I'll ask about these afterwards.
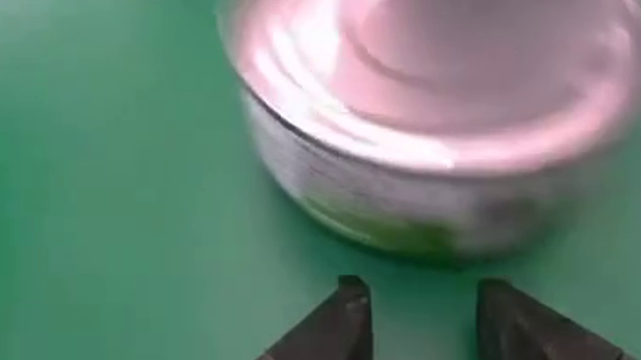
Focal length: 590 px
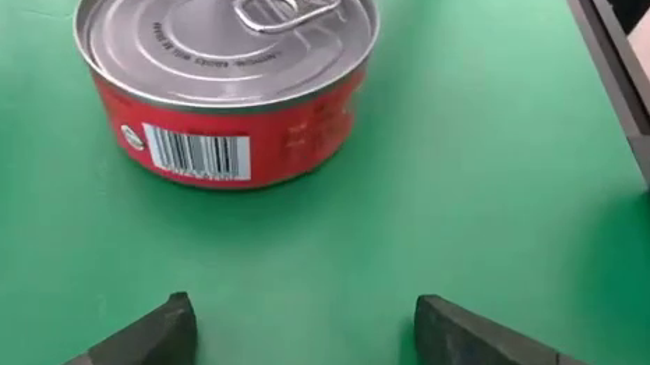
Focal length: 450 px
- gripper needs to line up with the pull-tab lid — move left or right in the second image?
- Left.
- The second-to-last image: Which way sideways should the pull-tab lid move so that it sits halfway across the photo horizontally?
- Left.
